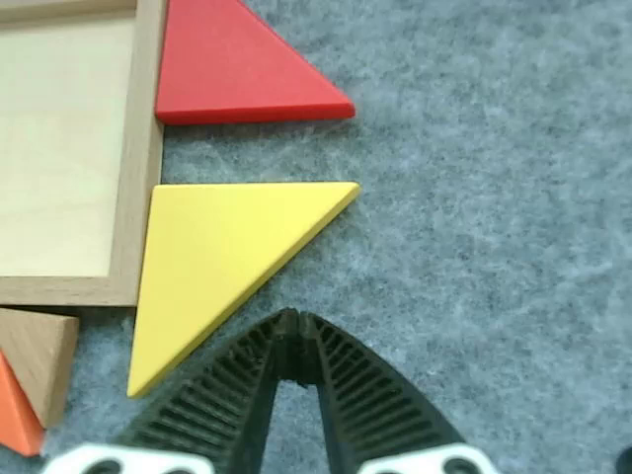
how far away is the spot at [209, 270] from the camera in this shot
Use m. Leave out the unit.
0.133
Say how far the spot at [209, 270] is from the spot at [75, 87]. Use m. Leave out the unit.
0.094
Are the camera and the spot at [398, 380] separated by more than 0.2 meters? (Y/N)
N.
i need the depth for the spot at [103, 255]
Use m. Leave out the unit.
0.151
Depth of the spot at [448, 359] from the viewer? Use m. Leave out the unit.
0.132
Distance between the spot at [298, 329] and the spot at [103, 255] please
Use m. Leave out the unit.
0.080
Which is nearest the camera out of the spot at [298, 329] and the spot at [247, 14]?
spot at [298, 329]
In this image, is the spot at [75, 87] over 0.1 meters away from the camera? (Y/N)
Y.
